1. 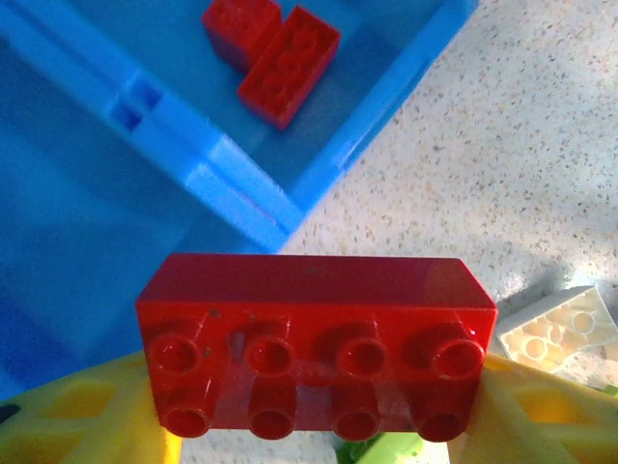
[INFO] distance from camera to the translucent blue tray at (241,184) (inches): 6
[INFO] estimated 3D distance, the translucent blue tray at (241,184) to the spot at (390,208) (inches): 5
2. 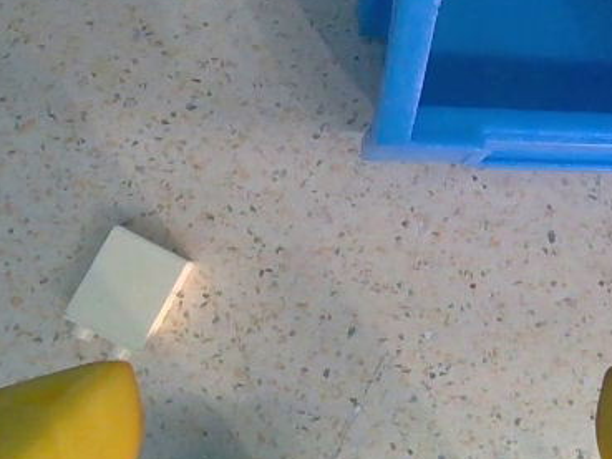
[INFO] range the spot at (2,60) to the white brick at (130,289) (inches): 4
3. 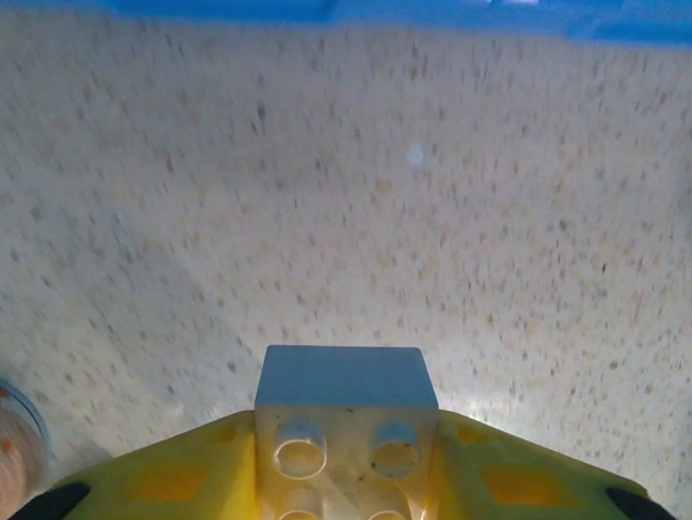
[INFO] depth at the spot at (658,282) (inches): 8
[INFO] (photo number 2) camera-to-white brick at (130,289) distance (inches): 10
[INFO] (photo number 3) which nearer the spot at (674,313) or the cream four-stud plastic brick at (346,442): cream four-stud plastic brick at (346,442)
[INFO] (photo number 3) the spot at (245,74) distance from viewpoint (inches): 7
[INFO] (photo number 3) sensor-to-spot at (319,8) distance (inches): 6
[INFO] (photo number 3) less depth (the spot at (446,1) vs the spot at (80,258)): spot at (446,1)
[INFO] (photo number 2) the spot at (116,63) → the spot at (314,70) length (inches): 3
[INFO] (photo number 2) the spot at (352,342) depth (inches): 10
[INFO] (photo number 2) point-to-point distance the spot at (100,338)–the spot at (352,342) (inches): 4
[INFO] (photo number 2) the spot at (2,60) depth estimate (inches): 11
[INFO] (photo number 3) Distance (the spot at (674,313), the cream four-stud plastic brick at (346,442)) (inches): 8
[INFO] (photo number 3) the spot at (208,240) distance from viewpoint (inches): 7
